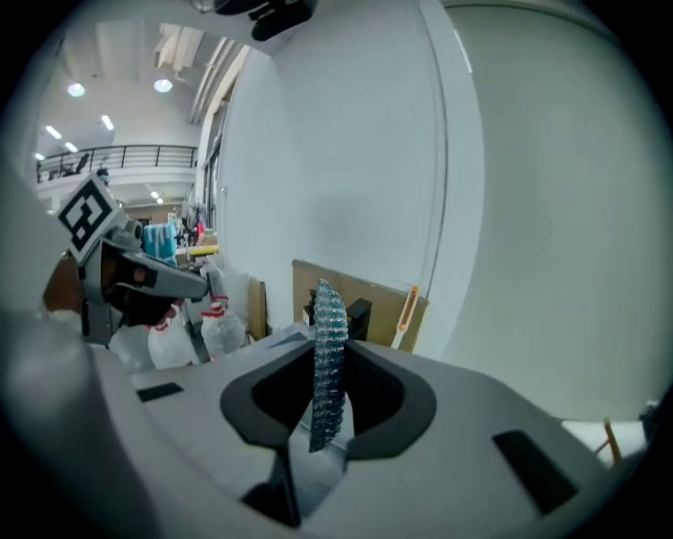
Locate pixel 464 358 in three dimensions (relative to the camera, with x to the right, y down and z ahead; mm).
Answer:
(382, 280, 351)

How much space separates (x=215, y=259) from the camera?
1710 mm

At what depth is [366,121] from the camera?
1.456 ft

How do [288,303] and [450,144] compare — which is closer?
[450,144]

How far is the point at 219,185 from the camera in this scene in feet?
5.31

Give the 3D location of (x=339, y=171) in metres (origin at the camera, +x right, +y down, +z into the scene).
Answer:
(0.013, -0.352, 0.548)

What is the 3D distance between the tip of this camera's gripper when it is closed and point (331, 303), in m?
0.03

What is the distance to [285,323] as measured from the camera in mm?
948

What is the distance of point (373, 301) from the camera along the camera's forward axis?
19.81 inches

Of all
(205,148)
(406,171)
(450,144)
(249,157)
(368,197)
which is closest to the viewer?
(450,144)

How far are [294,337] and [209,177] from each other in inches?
181.87

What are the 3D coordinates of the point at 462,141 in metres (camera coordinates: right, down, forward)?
(0.323, -0.313, 0.276)

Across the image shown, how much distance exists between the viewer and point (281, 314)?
0.96 metres

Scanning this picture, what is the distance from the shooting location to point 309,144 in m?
0.62

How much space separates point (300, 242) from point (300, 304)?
31.5 centimetres

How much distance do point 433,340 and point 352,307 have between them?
26.8 centimetres

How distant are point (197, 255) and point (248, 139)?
1.59 meters

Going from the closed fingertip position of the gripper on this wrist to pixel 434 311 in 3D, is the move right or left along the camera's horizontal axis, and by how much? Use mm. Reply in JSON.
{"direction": "right", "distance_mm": 285}

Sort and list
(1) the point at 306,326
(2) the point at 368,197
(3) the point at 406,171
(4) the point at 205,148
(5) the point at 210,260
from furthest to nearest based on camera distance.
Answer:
1. (4) the point at 205,148
2. (5) the point at 210,260
3. (1) the point at 306,326
4. (2) the point at 368,197
5. (3) the point at 406,171

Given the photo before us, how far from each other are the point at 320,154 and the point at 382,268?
0.54m

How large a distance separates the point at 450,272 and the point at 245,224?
132.8cm

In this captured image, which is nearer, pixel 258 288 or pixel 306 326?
pixel 306 326

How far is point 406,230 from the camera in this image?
0.43 meters

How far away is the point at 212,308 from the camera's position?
2.556 feet

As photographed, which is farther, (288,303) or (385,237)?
(288,303)

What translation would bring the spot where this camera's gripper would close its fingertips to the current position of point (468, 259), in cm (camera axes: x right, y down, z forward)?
(33.5, -6.5, 21.7)

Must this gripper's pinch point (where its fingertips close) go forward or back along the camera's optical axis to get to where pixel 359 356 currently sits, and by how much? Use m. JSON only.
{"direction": "back", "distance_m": 0.026}
